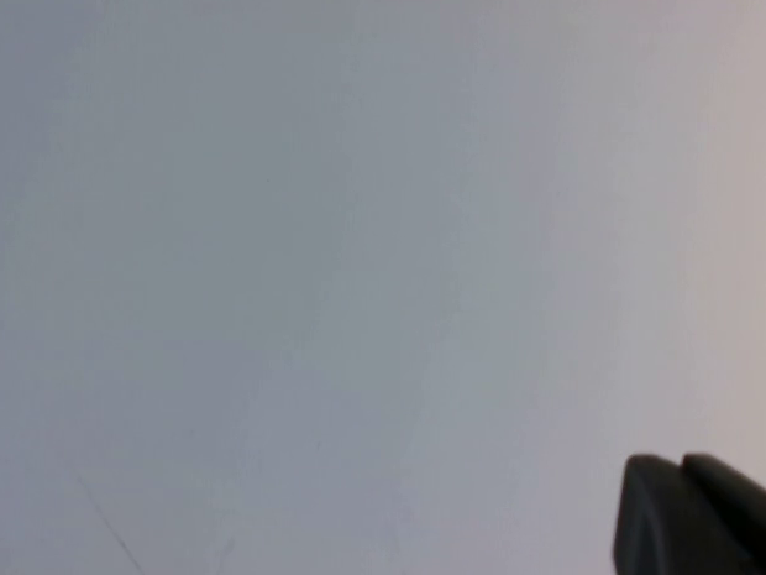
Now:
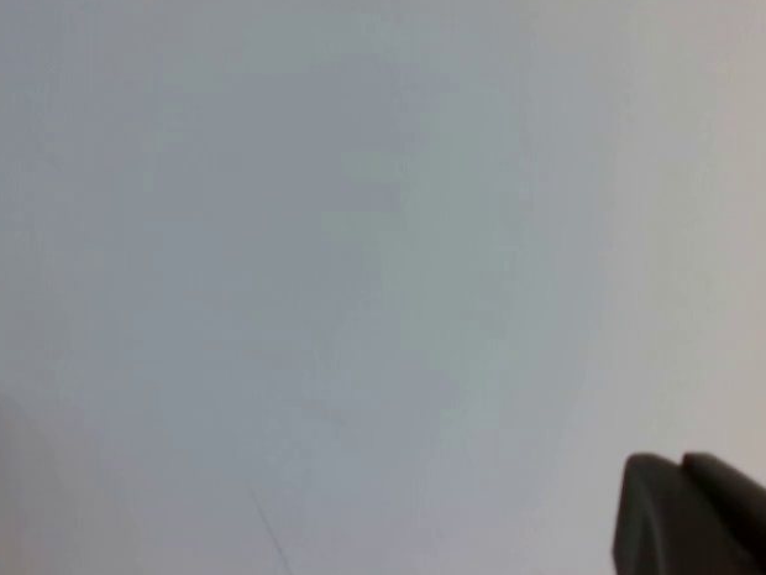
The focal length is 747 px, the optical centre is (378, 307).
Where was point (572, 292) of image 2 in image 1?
[394, 264]
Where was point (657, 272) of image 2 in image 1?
[464, 239]
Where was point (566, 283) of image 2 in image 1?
[387, 257]
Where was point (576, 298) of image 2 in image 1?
[398, 269]
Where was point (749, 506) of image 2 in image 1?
on the gripper
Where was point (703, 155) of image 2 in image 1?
[486, 132]
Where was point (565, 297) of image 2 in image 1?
[388, 269]
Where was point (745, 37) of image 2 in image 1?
[505, 28]
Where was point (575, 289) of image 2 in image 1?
[396, 262]
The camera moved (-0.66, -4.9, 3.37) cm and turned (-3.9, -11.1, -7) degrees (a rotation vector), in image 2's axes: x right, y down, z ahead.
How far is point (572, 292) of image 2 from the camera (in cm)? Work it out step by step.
Same point in image 1: (394, 264)
Lens distortion: small
Without the rotation = (394, 264) rotated by (3.9, 11.1, 7) degrees = (550, 222)
Disparity in y = 222 - 292 = -70 px
Pixels from centre = 222 - 307 = -85 px
Depth = (focal length · move down - pixels from centre · move ahead) / disparity = (747 · (-4.9) - (-85) · 3.37) / (-70) = (-3660.3 - (-286.45)) / (-70) = -3373.85 / (-70) = 48.2 cm
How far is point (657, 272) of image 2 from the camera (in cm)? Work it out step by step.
Same point in image 1: (464, 239)
Lens distortion: small
Without the rotation = (464, 239) rotated by (3.9, 11.1, 7) degrees = (628, 204)
Disparity in y = 204 - 272 = -68 px
Pixels from centre = 204 - 307 = -103 px
Depth = (focal length · move down - pixels from centre · move ahead) / disparity = (747 · (-4.9) - (-103) · 3.37) / (-68) = (-3660.3 - (-347.11)) / (-68) = -3313.19 / (-68) = 48.7 cm
